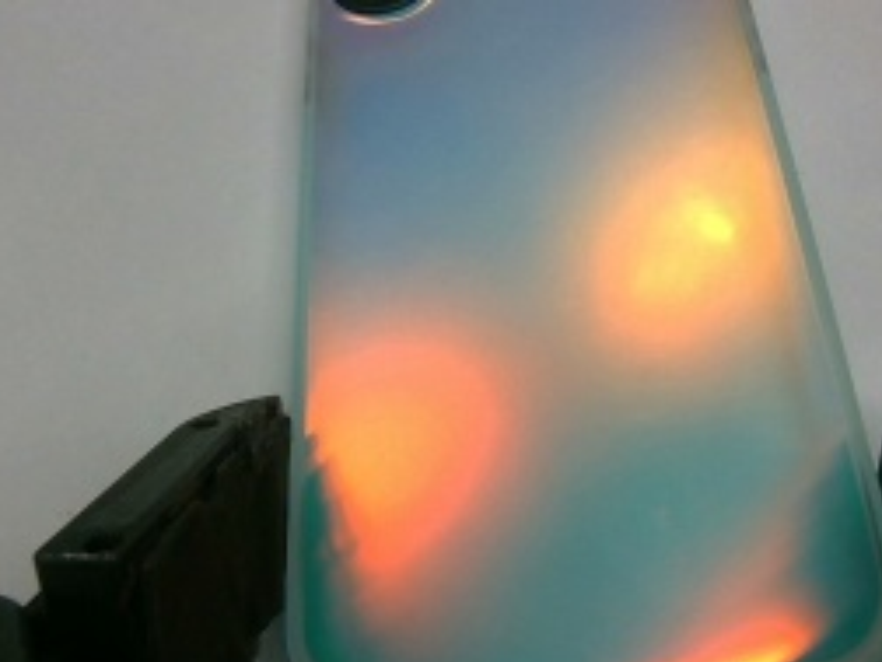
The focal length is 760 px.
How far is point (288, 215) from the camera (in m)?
0.12
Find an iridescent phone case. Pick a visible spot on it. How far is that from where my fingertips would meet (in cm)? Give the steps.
Where the fingertips would meet: at (576, 471), depth ~ 11.4 cm
Iridescent phone case: at (589, 534), depth ~ 8.6 cm
Ahead = object depth - fingertip depth = 8.6 - 11.4 = -2.8 cm
Right of the fingertips ~ -0.1 cm
Down from the fingertips ~ 0.5 cm
Straight-line distance = sqrt(ahead**2 + right**2 + down**2) = sqrt((-2.8)**2 + (-0.1)**2 + 0.5**2) = 2.8 cm
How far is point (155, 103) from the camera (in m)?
0.14
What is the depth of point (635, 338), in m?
0.10
